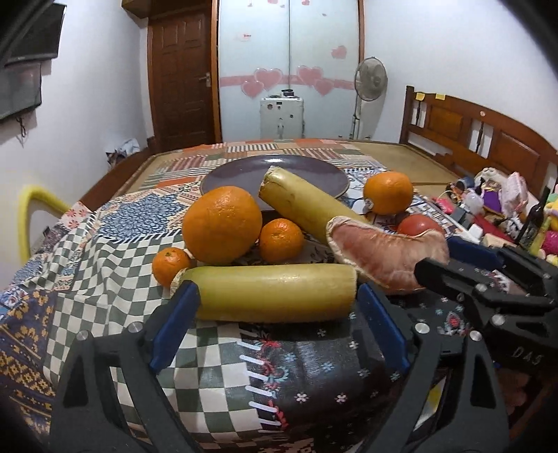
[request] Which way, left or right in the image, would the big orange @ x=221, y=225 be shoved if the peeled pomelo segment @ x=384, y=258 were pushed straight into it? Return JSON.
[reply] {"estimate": "left"}
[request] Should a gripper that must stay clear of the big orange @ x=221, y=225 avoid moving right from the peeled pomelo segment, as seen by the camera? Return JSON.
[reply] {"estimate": "no"}
